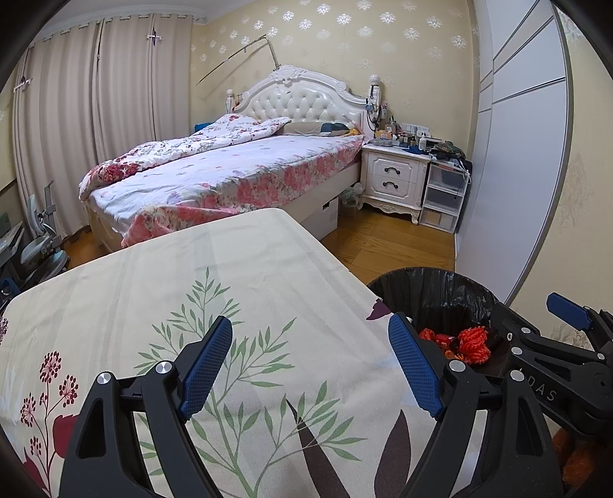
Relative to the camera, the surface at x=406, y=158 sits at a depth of 1.531 m.
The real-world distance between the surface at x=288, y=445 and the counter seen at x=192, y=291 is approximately 0.210 m.
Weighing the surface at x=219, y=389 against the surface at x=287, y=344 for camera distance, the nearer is the surface at x=219, y=389.
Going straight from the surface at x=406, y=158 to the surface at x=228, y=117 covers 1.925 m.
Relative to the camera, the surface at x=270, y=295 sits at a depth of 0.262 m.
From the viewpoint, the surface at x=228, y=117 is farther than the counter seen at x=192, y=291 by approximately 1.904 m.
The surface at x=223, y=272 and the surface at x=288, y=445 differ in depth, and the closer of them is the surface at x=288, y=445.
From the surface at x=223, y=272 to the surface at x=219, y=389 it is 0.164 m.
